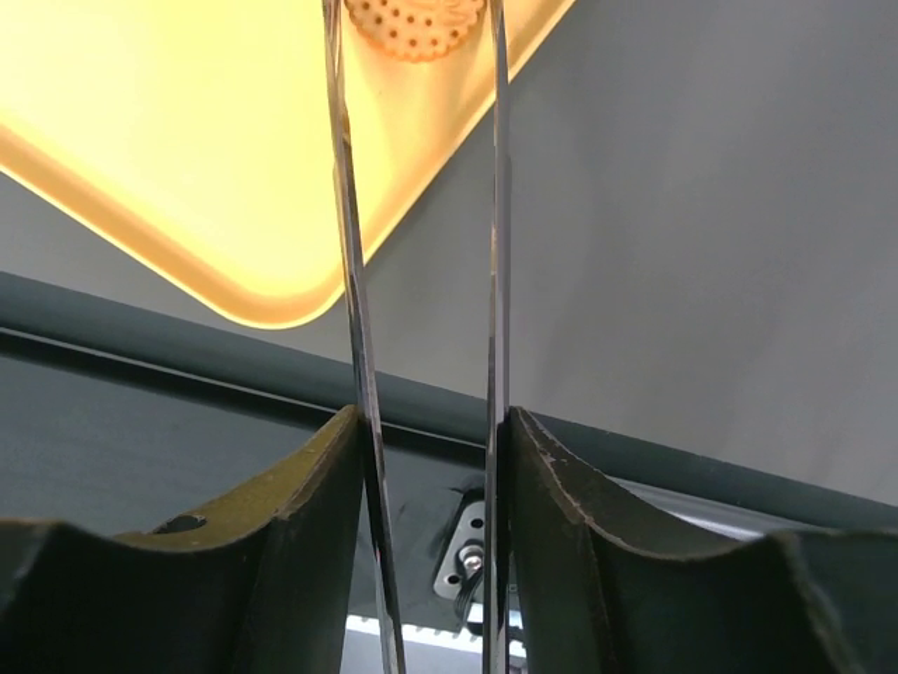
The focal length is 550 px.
Q1. How far should the end effector advance along its axis to be level with the orange swirl cookie in inches? Digits only.
A1. 4.5

Q2. What lateral offset separates the orange swirl cookie from the gripper's fingertips in inches?
A2. 0.3 left

